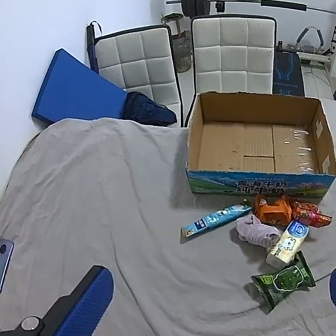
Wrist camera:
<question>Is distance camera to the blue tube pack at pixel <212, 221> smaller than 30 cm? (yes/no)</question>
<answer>no</answer>
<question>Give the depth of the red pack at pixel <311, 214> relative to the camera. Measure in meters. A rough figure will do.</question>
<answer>0.46 m</answer>
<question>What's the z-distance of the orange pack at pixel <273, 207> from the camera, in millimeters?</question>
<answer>524 mm</answer>
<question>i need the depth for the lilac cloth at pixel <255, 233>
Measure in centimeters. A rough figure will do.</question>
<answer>49 cm</answer>
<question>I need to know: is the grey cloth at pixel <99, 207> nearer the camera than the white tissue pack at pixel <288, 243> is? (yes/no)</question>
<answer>no</answer>
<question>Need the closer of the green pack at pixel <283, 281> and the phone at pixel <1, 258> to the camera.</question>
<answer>the green pack</answer>
